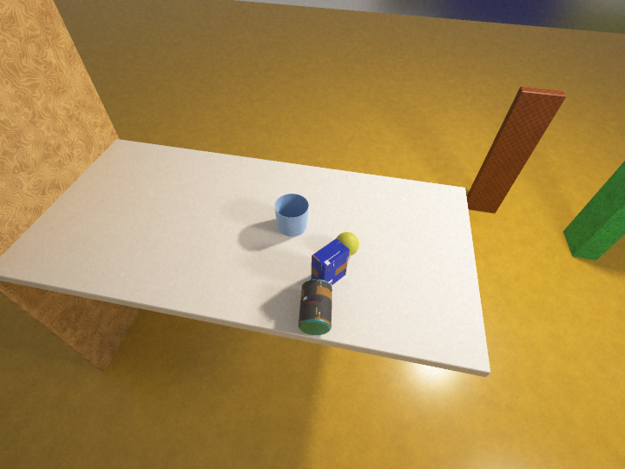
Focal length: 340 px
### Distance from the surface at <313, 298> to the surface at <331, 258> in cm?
about 10 centimeters

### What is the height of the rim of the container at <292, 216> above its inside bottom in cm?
about 8 centimeters

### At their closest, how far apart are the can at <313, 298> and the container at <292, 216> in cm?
about 18 centimeters

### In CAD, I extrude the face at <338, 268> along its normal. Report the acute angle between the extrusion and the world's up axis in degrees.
about 90 degrees

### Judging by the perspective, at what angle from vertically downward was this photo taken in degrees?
about 40 degrees

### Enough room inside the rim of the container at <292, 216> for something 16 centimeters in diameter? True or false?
false

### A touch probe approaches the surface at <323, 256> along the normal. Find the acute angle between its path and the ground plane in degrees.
about 90 degrees

